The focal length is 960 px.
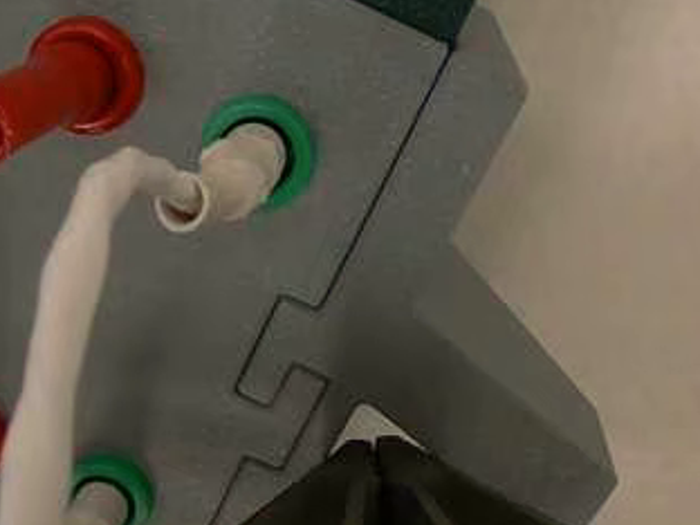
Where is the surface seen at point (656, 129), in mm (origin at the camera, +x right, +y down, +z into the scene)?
(64, -28, 203)

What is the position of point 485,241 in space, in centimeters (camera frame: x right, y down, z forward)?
(3.0, -0.5, 21.5)

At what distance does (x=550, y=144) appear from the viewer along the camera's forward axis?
8.10 inches

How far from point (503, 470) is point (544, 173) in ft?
0.23

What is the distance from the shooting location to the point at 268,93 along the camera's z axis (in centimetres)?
14.9

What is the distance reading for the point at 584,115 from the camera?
0.20 metres

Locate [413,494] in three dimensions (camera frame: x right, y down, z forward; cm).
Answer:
(0.8, 2.7, 11.2)

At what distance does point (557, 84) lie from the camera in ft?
0.66

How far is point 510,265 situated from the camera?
21.7 centimetres

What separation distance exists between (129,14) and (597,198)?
0.361 feet

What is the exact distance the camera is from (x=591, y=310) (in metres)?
0.22

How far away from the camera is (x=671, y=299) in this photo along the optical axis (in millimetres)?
216

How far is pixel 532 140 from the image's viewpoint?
0.675 feet

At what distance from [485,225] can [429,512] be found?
11.6cm

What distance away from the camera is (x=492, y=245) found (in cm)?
21.6
